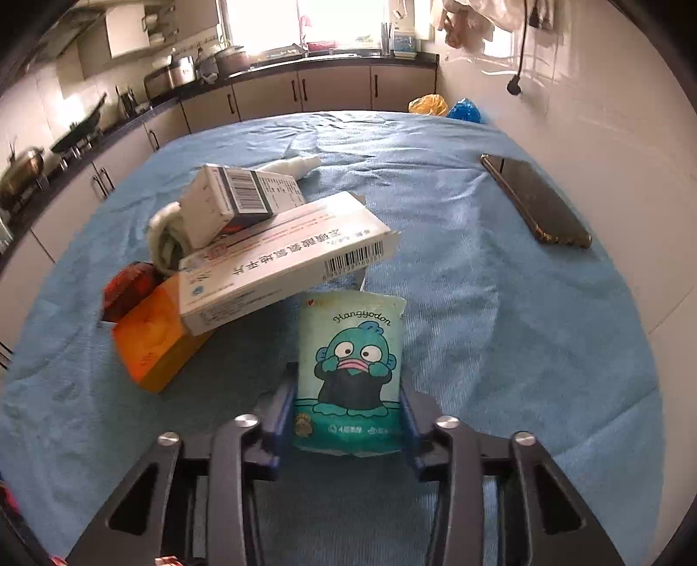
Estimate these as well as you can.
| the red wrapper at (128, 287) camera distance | 5 in |
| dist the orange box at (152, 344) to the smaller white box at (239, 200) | 4 in |
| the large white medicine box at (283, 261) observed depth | 5 in |
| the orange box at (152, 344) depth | 5 in |
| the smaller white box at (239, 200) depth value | 5 in |
